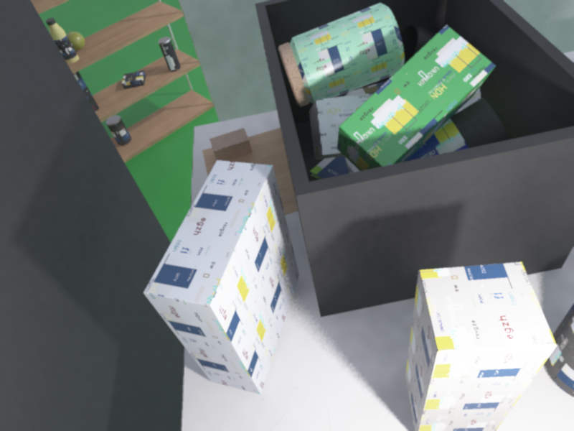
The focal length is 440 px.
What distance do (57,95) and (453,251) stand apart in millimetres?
620

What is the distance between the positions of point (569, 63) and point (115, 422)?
2.483ft

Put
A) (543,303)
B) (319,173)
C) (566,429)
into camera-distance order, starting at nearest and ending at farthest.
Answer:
(566,429) → (543,303) → (319,173)

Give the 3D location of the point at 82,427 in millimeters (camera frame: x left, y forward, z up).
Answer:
(273, 588, -281)

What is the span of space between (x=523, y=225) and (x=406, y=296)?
155 millimetres

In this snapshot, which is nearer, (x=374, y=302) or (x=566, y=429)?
(x=566, y=429)

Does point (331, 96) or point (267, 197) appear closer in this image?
point (267, 197)

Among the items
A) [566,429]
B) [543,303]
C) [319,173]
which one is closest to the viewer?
[566,429]

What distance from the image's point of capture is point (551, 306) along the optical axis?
0.511 metres

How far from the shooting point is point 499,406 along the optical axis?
36.6cm

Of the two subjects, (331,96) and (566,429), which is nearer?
(566,429)

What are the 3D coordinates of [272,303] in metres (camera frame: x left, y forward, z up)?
(0.016, 0.495, -0.098)

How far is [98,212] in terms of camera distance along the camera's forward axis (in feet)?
2.466

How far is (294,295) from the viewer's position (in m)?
0.573

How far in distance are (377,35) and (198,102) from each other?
5.653 feet

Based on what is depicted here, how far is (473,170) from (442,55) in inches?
5.26

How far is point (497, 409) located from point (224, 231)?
0.909ft

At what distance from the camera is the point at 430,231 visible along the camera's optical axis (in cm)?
44.7

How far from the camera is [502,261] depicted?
20.01 inches

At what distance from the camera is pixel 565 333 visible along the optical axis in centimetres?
41.4

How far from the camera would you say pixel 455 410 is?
374mm

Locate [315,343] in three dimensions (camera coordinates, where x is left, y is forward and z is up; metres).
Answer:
(-0.034, 0.525, -0.152)

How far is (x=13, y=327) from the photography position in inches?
19.45
